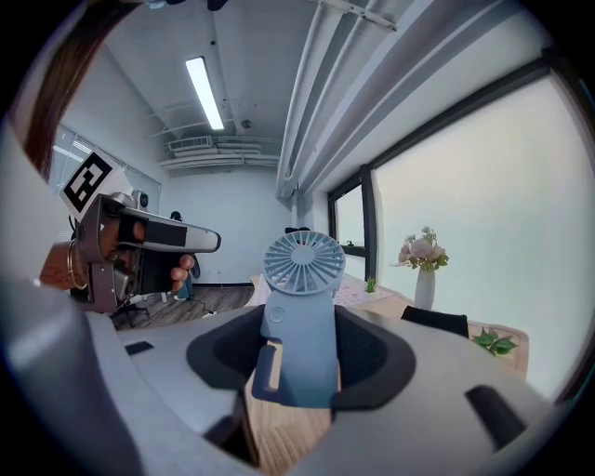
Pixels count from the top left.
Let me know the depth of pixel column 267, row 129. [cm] 241.1
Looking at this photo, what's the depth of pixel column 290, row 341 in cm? 7.6
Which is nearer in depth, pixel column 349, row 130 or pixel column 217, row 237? pixel column 217, row 237
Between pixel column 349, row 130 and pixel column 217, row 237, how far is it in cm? 144.0
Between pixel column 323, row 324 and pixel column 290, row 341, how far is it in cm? 2.3
